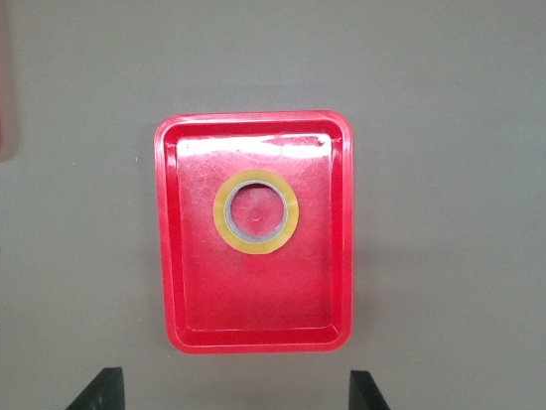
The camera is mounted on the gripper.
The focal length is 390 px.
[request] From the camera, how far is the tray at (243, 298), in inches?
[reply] The distance between the lens and the tray at (243, 298) is 22.5 inches.
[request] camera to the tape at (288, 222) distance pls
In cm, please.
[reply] The tape at (288, 222) lies at roughly 50.4 centimeters from the camera.
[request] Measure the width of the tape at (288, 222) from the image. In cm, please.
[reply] The physical width of the tape at (288, 222) comes out to 11.1 centimeters.
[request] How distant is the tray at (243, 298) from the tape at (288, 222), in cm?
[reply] The segment joining the tape at (288, 222) and the tray at (243, 298) has a length of 14.2 centimeters.
